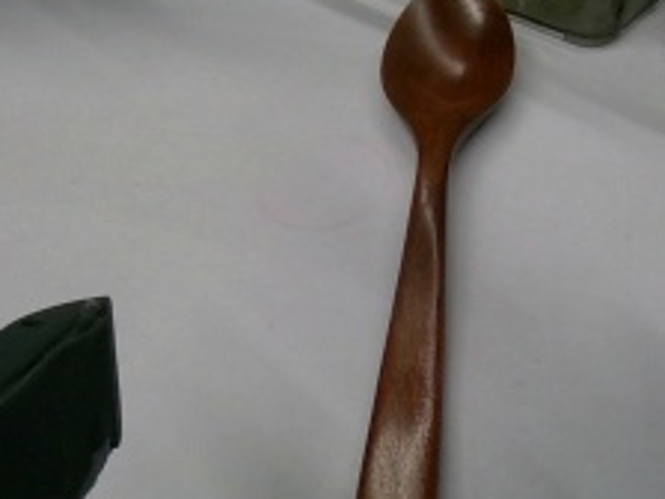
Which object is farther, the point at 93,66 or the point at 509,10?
the point at 93,66

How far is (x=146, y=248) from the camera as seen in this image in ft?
0.615

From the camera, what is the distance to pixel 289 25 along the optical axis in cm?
24.8

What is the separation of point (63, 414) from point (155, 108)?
177 mm

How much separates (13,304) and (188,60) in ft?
0.367

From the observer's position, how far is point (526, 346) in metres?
0.143

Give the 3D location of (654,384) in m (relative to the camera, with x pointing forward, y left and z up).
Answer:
(0.131, -0.068, -0.028)

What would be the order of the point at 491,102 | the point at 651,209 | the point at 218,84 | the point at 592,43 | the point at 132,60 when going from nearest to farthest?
the point at 651,209 → the point at 491,102 → the point at 592,43 → the point at 218,84 → the point at 132,60

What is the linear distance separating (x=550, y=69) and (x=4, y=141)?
0.189 m

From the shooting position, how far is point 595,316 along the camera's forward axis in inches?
5.69

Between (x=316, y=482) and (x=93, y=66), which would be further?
(x=93, y=66)

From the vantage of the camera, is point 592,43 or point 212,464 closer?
point 212,464

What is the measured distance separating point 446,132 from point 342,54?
6.6 cm

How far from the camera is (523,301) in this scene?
0.151m

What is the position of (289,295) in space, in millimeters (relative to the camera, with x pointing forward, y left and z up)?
(166, 11, -12)

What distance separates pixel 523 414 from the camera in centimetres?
13.4

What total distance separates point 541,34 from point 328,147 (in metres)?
0.084

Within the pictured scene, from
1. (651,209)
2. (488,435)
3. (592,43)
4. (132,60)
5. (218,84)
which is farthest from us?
(132,60)

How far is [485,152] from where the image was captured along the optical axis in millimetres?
185

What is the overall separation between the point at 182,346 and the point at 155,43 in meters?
0.146

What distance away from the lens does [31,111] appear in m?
0.245

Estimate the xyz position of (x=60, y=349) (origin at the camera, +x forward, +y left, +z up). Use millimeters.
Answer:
(70, 29, -11)

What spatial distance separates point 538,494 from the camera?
12.3 centimetres
